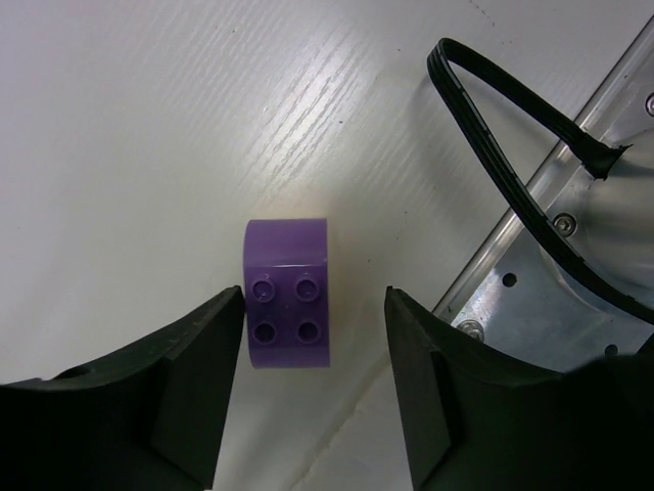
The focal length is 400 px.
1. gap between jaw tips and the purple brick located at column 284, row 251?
20 mm
